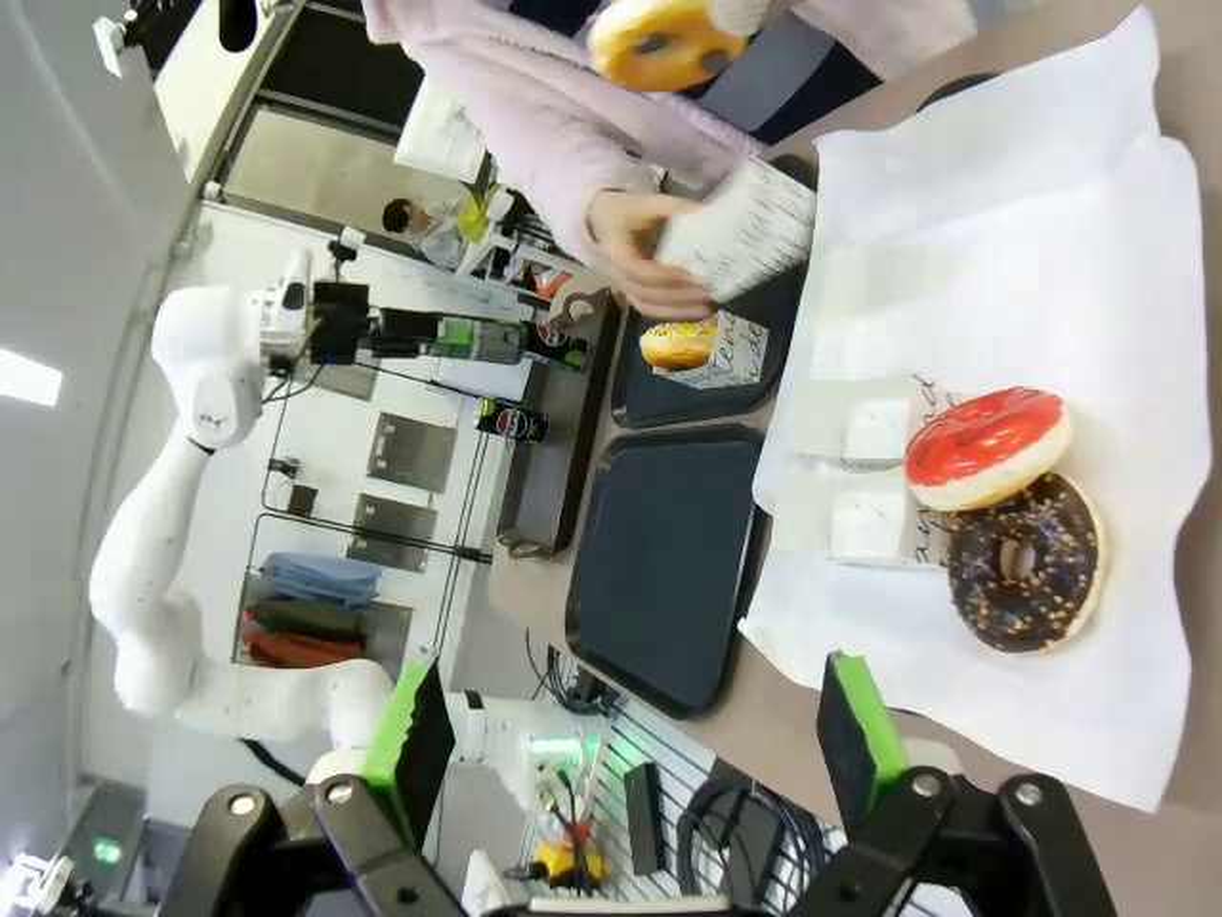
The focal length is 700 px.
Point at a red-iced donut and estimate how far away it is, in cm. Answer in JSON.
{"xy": [986, 447], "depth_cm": 27.6}
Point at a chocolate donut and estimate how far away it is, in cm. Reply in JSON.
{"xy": [1037, 610], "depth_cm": 27.2}
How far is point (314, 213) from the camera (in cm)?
392.6
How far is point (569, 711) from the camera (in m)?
1.025
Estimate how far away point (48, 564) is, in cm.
276.6
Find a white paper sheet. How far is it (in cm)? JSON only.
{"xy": [1007, 237], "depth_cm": 34.7}
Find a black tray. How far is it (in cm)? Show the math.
Pixel: (655, 602)
Endpoints: (636, 692), (695, 430)
Size in pixels = √((695 - 636)² + (692 - 430)²) = 269 px
True size ≈ 25.6 cm
Distance = focal length × true size / size in pixels = 700 × 25.6 / 269 = 66.6 cm
